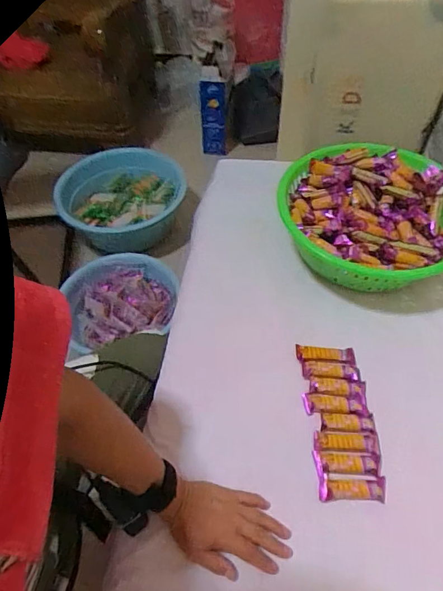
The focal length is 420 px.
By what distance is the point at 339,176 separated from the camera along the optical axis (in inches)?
30.21

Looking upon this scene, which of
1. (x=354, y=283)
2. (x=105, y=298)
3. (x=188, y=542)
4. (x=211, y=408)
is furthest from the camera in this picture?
(x=105, y=298)

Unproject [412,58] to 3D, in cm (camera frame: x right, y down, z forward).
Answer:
(50.6, -62.7, 111.5)

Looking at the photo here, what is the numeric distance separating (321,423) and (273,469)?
0.094m

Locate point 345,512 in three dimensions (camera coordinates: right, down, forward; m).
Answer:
(0.164, 0.286, 0.554)

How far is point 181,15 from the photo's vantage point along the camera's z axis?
191.9 cm

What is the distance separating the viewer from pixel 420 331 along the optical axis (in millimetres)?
715

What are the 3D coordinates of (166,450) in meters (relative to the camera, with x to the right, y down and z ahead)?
(-0.080, 0.224, 0.609)

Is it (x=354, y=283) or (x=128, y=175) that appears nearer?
(x=354, y=283)

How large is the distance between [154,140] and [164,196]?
2.341 ft

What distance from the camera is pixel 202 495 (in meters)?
0.536

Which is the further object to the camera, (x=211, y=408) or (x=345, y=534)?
(x=211, y=408)

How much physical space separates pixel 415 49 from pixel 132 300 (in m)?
1.022

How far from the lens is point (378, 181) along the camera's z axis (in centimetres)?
78.5

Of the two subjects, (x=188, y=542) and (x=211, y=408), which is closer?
(x=188, y=542)

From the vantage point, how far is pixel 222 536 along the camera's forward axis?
51.5 cm

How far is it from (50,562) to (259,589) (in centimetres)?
25.5

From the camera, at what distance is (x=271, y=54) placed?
1904 millimetres

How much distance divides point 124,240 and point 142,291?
0.207 meters

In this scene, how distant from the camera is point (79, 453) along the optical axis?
0.478 meters

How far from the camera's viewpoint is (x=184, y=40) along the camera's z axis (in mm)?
1992

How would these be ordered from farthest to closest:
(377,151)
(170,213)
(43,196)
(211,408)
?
(43,196), (170,213), (377,151), (211,408)

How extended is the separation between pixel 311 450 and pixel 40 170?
69.62 inches
